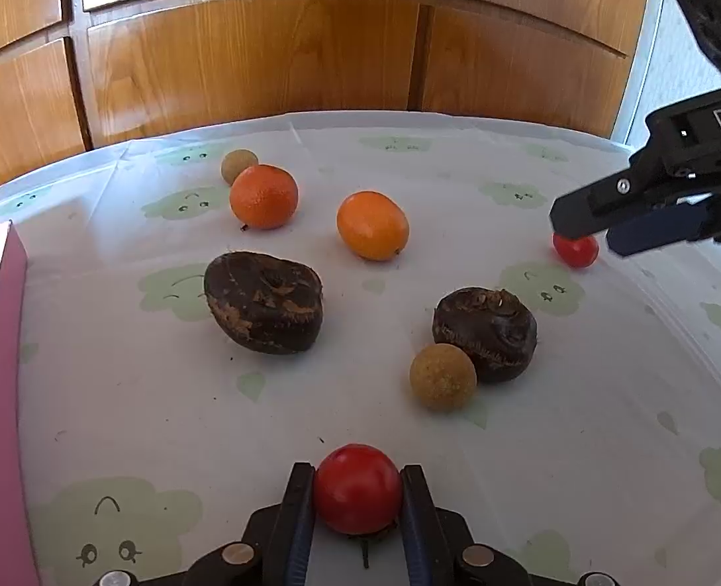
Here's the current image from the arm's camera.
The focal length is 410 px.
is the spot at x=647, y=174 nearer to camera compared to the spot at x=584, y=441
Yes or no?
=> Yes.
In this picture, how far from the camera is the spot at x=143, y=255? [meters]
=> Approximately 0.206 metres.
Which object lies further away from the lens, the spot at x=369, y=304 or the spot at x=98, y=223?
=> The spot at x=98, y=223 is the more distant one.
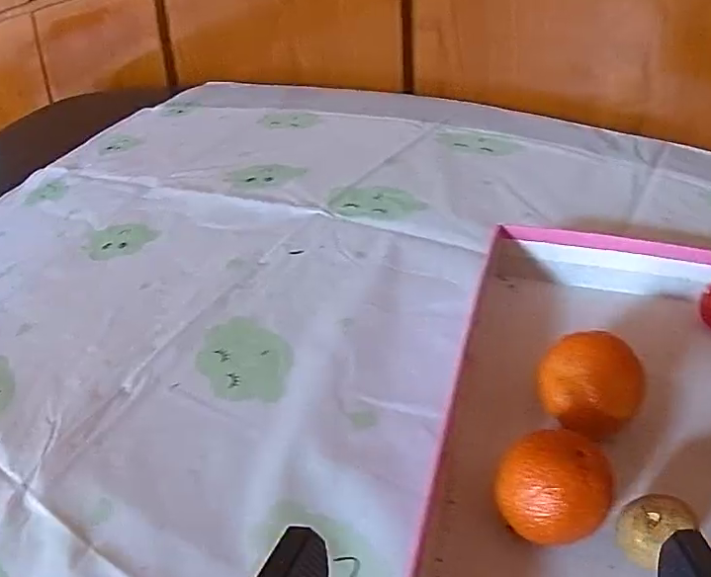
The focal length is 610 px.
is the spot at x=189, y=162 nearer to camera compared to the spot at x=367, y=444
Yes or no?
=> No.
In this picture, how far from the camera is the spot at x=555, y=418? [meters]
=> Approximately 0.229 metres.
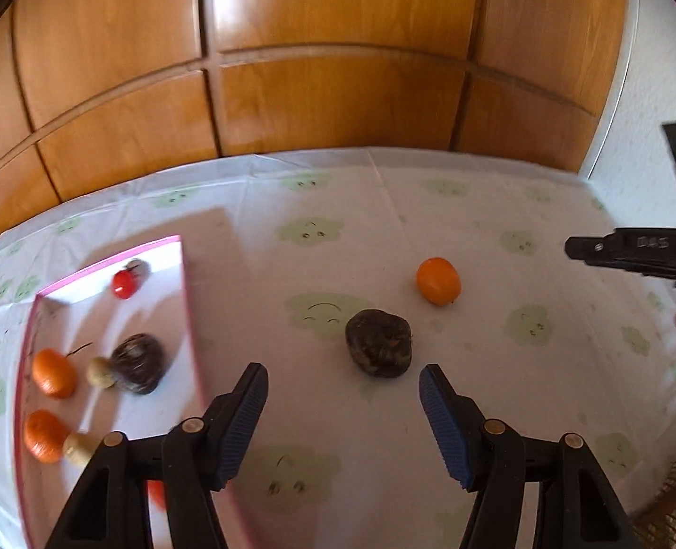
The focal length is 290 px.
is the spot at x=416, y=326 nearer to camera compared to the spot at x=269, y=488
Yes or no?
=> No.
In this picture, how far from the camera is the spot at x=206, y=484? [meters]
=> Approximately 0.055 metres.
